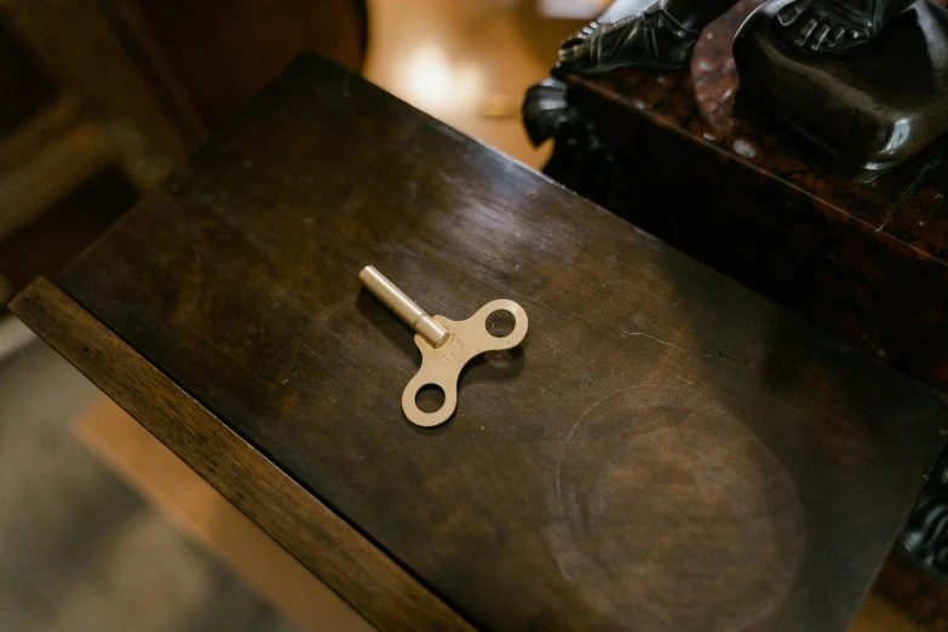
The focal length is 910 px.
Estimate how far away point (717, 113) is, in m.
0.36
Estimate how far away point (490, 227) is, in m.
0.34
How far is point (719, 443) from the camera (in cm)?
30.0
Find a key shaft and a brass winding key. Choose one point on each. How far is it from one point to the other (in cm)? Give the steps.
Key shaft: pixel (403, 306), depth: about 31.2 cm
Brass winding key: pixel (442, 344), depth: about 31.0 cm
Difference in the image plane: about 1.9 cm
Depth difference = 31.2 - 31.0 = 0.2 cm
Straight-line distance = sqrt(difference in the image plane^2 + depth difference^2) = sqrt(1.9^2 + 0.2^2) = 1.9 cm
